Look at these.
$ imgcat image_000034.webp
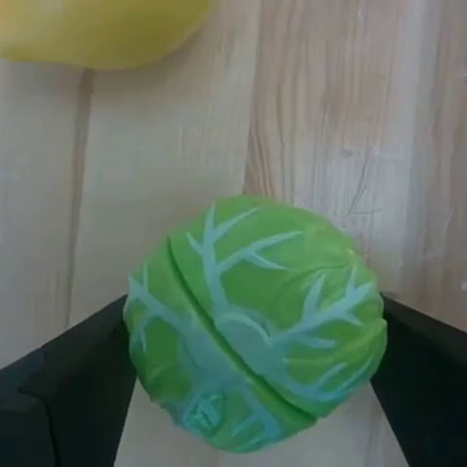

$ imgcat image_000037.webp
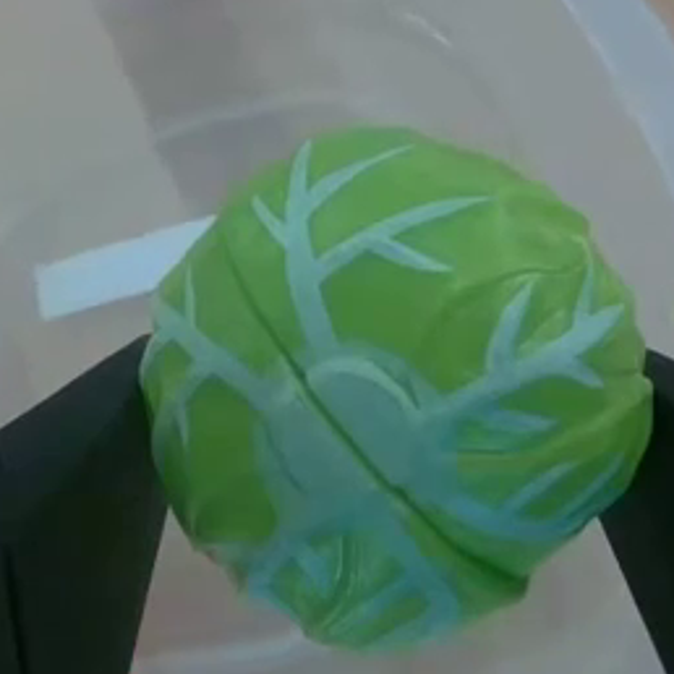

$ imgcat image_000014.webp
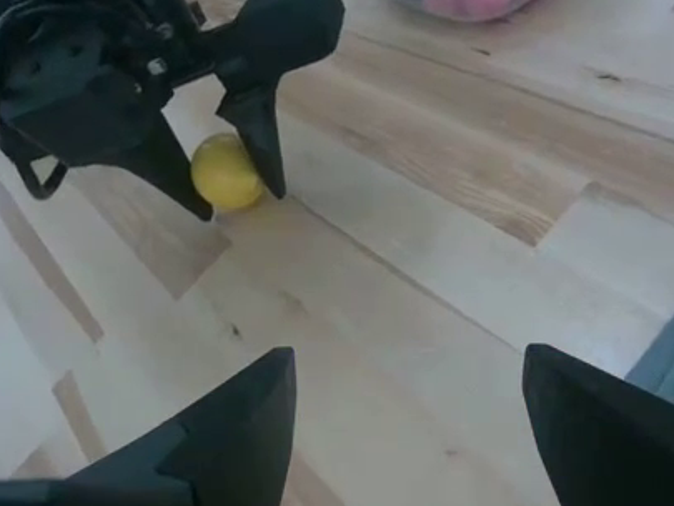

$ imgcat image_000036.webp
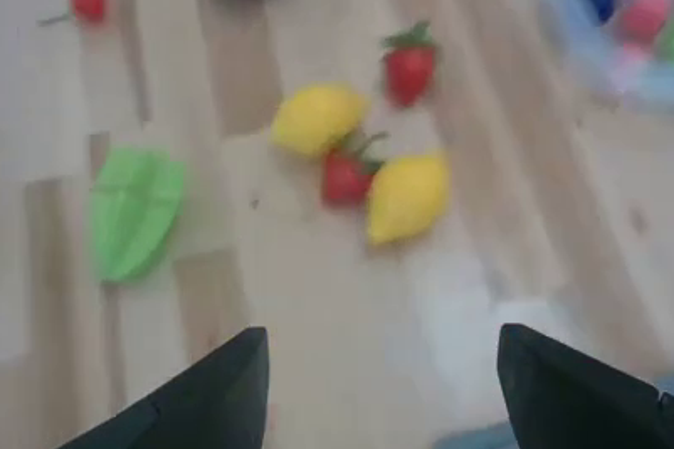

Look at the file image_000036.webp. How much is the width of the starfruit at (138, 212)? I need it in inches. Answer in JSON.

{"result_in": 1.9}

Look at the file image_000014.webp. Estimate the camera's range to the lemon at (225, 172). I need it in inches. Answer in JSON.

{"result_in": 11.8}

